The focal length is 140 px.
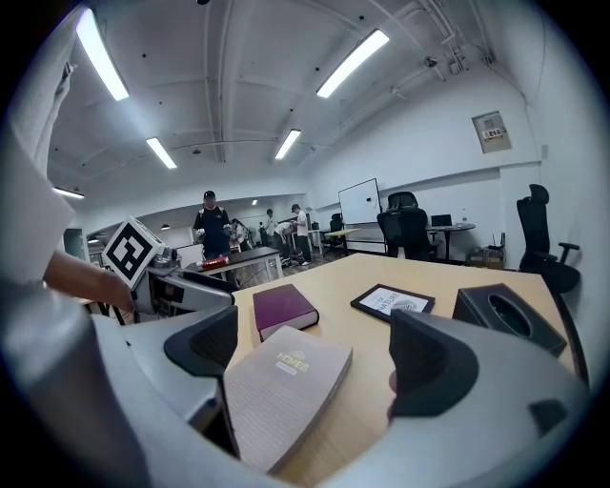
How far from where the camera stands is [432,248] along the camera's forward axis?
1.245m

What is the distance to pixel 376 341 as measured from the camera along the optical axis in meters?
0.257

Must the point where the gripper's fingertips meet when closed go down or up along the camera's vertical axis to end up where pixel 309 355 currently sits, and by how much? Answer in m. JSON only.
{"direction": "down", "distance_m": 0.151}

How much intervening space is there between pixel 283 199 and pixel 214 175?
2614mm

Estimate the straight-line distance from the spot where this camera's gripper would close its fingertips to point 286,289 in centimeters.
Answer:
42.0

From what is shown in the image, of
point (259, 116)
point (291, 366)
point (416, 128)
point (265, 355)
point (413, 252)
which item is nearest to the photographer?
point (291, 366)

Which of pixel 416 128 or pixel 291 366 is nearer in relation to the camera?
pixel 291 366

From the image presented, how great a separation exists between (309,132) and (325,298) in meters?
3.934

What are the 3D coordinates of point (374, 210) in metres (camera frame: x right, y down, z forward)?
(1.315, -0.645, 2.809)

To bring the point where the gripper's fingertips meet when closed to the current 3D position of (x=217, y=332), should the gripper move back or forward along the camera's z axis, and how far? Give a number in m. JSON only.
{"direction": "back", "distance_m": 0.046}

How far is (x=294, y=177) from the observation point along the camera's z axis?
15.922 feet

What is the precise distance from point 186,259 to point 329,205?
15.153 ft

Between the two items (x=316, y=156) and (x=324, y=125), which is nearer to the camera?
(x=324, y=125)

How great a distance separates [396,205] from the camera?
124.5 centimetres

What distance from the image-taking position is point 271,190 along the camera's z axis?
4.520m

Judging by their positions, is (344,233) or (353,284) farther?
(344,233)

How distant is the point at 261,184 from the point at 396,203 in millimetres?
4210

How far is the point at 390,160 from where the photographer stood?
235.4 centimetres

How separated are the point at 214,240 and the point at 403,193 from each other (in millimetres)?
2420

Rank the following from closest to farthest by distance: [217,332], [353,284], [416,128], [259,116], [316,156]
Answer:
[217,332] → [353,284] → [416,128] → [259,116] → [316,156]

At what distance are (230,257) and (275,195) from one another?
346.5 centimetres

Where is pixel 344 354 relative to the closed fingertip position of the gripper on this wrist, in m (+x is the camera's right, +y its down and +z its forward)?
(0.066, 0.143, 0.103)

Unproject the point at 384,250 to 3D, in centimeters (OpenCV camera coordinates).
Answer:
(165.7, 20.1, 301.8)

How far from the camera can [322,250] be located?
476.0 cm

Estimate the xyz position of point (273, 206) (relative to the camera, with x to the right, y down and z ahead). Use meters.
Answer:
(-1.446, -1.348, 5.368)

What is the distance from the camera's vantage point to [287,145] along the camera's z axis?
2.816 metres

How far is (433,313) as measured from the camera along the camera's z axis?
0.278m
